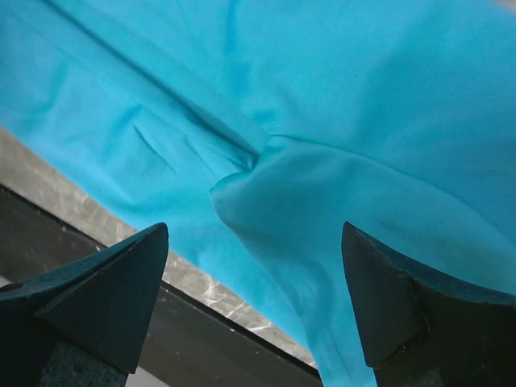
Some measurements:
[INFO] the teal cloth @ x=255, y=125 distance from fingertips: 7.0cm.
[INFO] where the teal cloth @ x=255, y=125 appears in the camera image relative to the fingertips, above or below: Above.
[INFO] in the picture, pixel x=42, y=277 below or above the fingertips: Below.
